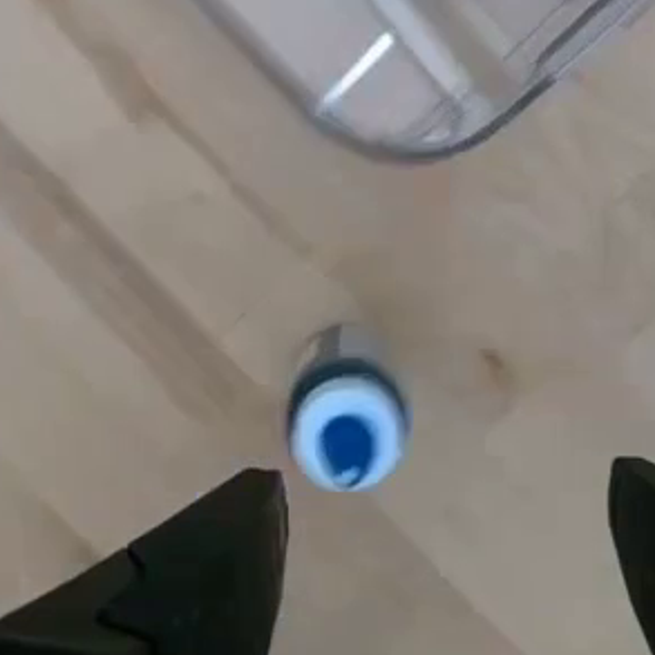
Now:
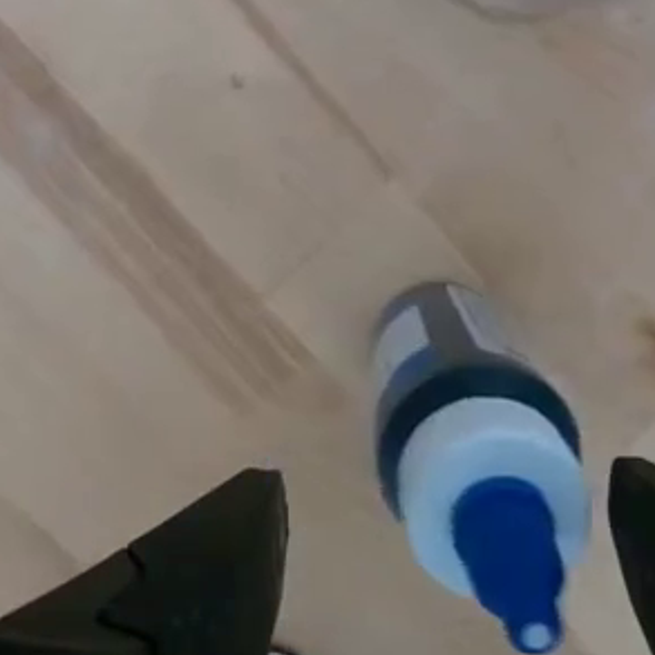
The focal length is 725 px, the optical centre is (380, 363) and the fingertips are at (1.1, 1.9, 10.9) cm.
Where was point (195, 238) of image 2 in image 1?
[170, 300]
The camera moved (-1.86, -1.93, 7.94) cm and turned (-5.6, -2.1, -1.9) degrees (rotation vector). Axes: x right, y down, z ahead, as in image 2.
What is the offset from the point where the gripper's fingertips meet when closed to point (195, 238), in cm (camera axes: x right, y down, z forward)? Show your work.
In image 1: (170, 300)
Lens distortion: small
Corrected for the turn = (170, 300) rotated by (5.6, 2.1, 1.9) degrees = (199, 222)
Shift in y = 222 − 238 = -16 px
Pixels from centre = 222 − 363 = -141 px
Depth = (focal length × move down − pixels from centre × move ahead) ÷ shift = (725 × (-1.93) − (-141) × 7.94) ÷ (-16) = (-1399.25 − (-1119.54)) ÷ (-16) = -279.71 ÷ (-16) = 17.5 cm
Right of the camera = (x − centre x) × depth ÷ focal length = (195 − 380) × 17.5 ÷ 725 = -4.5 cm
Down from the camera = (y − centre y) × depth ÷ focal length = (238 − 363) × 17.5 ÷ 725 = -3.0 cm
Offset = (right, down, depth) − fingertips = (-4.5, -3.0, 17.5) − (1.1, 1.9, 10.9) = (-5.6, -4.9, 6.6) cm
Between the fingers? no
